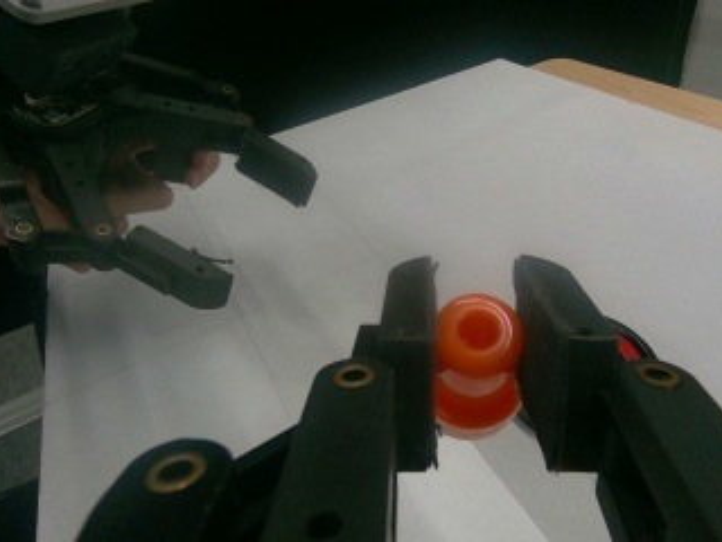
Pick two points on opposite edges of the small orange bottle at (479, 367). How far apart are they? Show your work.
Actual size: about 2.7 cm
Endpoints: (479, 294), (479, 436)
Size in the image = 436 - 294 = 142 px
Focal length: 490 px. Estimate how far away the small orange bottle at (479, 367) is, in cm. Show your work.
Depth = focal length * actual size / size in the image = 490 * 2.7 / 142 = 9.3 cm
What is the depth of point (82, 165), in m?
0.186
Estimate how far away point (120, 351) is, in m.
0.280
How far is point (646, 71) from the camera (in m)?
1.373
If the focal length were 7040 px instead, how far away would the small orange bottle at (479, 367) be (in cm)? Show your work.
Depth = focal length * actual size / size in the image = 7040 * 2.7 / 142 = 133.9 cm
